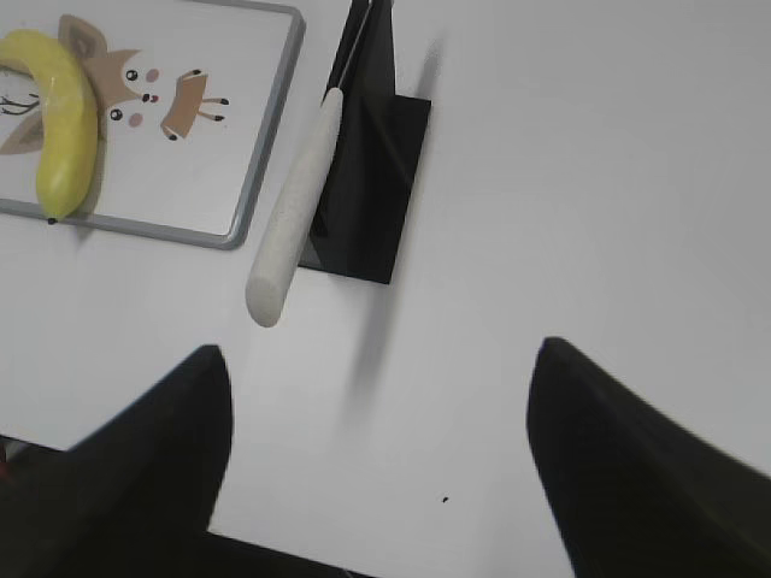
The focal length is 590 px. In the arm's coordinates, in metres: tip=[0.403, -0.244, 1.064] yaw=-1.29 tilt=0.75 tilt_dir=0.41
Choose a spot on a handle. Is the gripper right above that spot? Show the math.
Handle: at (277, 259)
Spot straight below the gripper: (425, 438)
Error right in the image ≈ -0.061 m
Error up in the image ≈ 0.076 m
Image right, in the arm's axes = (cos(yaw), sin(yaw)) = (cos(-1.29), sin(-1.29)) = (0.277, -0.961)
Image up, in the arm's axes = (-sin(yaw), cos(yaw)) = (0.961, 0.277)
Move = error right · image right + error up · image up = -0.061 · (0.277, -0.961) + 0.076 · (0.961, 0.277) = (0.056, 0.080) m
Goal = tip + move = (0.403, -0.244) + (0.056, 0.080) = (0.459, -0.164) m
Distance to move = √(0.056² + 0.080²) = 0.098 m
Lined up (within 0.02 m)? 0.098 ≥ 0.02, so no
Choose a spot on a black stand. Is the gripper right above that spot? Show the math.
Black stand: at (365, 198)
Spot straight below the gripper: (425, 438)
Error right in the image ≈ -0.036 m
Error up in the image ≈ 0.161 m
Image right, in the arm's axes = (cos(yaw), sin(yaw)) = (cos(-1.29), sin(-1.29)) = (0.277, -0.961)
Image up, in the arm's axes = (-sin(yaw), cos(yaw)) = (0.961, 0.277)
Move = error right · image right + error up · image up = -0.036 · (0.277, -0.961) + 0.161 · (0.961, 0.277) = (0.145, 0.079) m
Goal = tip + move = (0.403, -0.244) + (0.145, 0.079) = (0.548, -0.165) m
Distance to move = √(0.145² + 0.079²) = 0.165 m
Lined up (within 0.02 m)? 0.165 ≥ 0.02, so no
